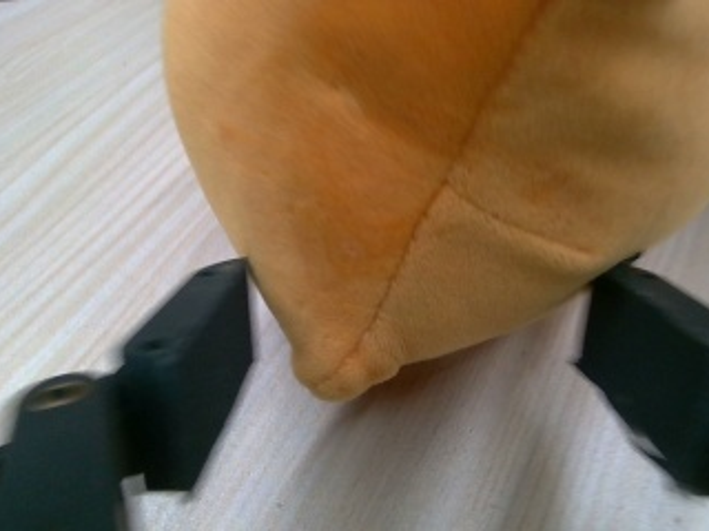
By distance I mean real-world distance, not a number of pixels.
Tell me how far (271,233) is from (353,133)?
23 mm

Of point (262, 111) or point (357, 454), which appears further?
point (357, 454)

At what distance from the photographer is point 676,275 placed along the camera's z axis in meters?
0.14

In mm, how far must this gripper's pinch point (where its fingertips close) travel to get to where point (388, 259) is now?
40

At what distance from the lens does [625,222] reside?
73 millimetres

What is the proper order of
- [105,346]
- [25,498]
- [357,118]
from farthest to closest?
[105,346] > [357,118] > [25,498]

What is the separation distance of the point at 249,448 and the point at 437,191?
8.8cm

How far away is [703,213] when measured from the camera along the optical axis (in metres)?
0.15

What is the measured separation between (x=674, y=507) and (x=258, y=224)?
109 millimetres

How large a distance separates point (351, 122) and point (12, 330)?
14.3 cm

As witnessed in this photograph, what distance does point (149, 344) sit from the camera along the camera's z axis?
6.8 centimetres

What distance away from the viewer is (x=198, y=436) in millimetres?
71

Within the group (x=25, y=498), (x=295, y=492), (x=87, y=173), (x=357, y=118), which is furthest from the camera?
(x=87, y=173)

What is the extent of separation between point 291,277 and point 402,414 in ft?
0.19

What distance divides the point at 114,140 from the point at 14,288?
0.238 feet

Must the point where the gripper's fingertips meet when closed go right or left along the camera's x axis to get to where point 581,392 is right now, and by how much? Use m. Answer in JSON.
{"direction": "right", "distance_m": 0.043}

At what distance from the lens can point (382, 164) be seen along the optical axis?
6.9 centimetres

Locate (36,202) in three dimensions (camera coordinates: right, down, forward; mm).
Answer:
(-120, -24, 187)

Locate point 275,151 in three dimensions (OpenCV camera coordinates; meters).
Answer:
(-0.012, -0.017, 0.073)

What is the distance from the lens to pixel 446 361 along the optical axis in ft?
0.43

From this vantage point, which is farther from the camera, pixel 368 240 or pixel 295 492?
pixel 295 492

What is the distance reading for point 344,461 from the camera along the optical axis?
4.67 inches

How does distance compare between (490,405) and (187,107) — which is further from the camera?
(490,405)

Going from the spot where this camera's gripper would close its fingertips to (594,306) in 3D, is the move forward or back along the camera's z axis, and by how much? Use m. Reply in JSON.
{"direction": "back", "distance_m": 0.026}

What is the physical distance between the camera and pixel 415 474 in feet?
0.38

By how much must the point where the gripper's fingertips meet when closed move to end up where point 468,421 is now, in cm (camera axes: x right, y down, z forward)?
(1.4, 3.2, 0.7)

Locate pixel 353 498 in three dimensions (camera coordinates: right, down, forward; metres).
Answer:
(0.000, 0.055, 0.113)
